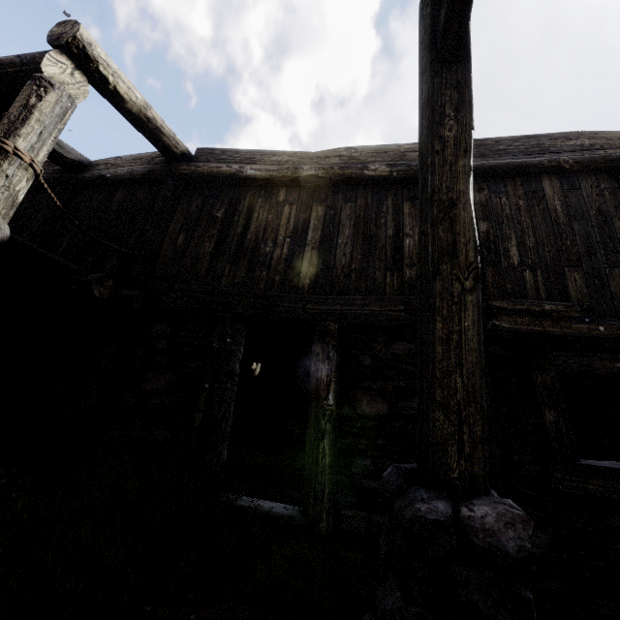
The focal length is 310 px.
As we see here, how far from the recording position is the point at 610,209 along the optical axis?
420cm

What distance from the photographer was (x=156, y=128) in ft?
16.4

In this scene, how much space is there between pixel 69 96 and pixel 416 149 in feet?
15.7

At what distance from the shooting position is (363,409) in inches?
142

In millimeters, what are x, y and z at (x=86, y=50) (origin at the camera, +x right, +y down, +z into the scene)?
(-2658, -3084, 3689)

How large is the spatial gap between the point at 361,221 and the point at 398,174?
1003mm

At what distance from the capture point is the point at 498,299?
12.7 ft

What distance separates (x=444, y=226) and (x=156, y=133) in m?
5.19

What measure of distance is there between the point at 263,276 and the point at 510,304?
10.8ft

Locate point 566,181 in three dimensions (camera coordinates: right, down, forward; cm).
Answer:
(368, -185, 446)

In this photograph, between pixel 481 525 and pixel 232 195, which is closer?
pixel 481 525

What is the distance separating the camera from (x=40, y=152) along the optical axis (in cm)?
330

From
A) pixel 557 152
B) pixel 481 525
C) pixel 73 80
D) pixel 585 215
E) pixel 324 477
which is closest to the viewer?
pixel 481 525

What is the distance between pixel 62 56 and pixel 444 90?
4.34 metres

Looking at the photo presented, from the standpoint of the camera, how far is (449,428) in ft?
5.22

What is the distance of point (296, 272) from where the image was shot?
4.57 metres

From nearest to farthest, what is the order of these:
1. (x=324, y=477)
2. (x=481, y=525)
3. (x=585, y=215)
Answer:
(x=481, y=525) → (x=324, y=477) → (x=585, y=215)

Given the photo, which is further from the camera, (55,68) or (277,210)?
(277,210)

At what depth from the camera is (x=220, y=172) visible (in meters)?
5.45

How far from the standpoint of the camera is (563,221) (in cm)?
423

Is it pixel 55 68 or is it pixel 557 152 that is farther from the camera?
pixel 557 152

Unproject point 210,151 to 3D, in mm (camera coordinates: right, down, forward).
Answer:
(-1862, -2970, 5812)

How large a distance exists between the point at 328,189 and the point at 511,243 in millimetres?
2823
